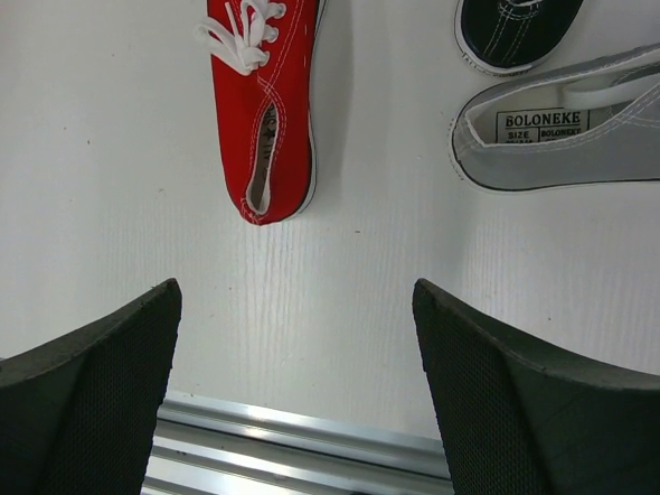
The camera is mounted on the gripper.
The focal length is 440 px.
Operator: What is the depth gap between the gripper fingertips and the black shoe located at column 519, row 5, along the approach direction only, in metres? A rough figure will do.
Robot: 0.13
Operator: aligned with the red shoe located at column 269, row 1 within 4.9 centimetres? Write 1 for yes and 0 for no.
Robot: 1
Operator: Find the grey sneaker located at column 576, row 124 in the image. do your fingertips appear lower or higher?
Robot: lower
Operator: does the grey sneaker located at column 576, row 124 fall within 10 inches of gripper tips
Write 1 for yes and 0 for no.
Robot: 1
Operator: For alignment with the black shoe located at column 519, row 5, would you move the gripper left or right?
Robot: right
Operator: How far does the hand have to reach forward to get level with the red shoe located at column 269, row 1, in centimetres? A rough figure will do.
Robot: 20
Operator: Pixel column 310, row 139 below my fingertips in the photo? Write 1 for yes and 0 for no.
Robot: 0
